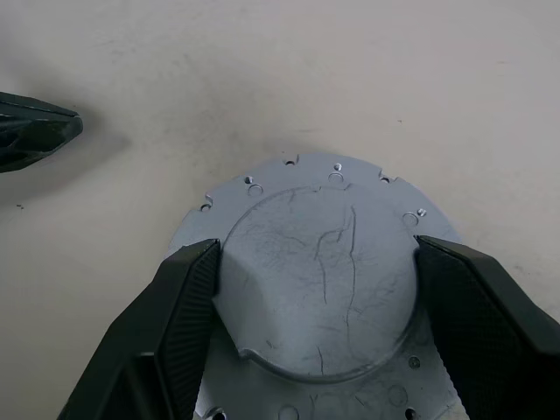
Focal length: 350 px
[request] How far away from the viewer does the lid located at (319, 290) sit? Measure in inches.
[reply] 3.5 inches from the camera.
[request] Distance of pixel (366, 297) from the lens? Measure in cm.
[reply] I'd estimate 8.8 centimeters.
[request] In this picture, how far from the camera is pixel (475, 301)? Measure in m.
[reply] It's roughly 0.069 meters from the lens.
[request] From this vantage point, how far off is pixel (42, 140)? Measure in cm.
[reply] Pixel (42, 140) sits about 13.6 centimeters away.
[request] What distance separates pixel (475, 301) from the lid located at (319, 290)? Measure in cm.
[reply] About 3.5 centimeters, straight-line.
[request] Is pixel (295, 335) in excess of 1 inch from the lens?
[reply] Yep.
